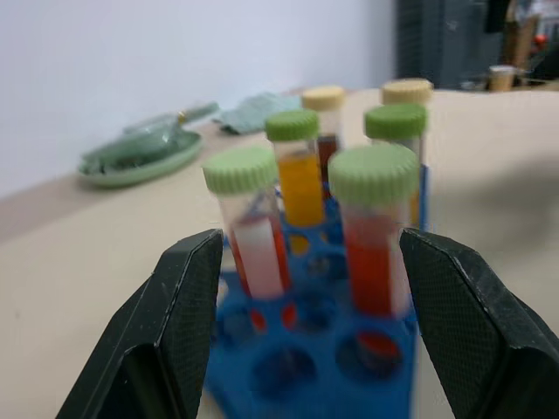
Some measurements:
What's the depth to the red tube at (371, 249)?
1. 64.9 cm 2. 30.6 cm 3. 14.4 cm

3

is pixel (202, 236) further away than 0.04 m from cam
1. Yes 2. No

1

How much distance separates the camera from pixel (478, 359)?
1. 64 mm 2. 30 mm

1

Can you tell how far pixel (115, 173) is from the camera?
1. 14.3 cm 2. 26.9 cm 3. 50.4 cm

3

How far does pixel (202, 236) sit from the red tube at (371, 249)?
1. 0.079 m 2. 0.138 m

1

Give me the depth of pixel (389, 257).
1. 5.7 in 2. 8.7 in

1

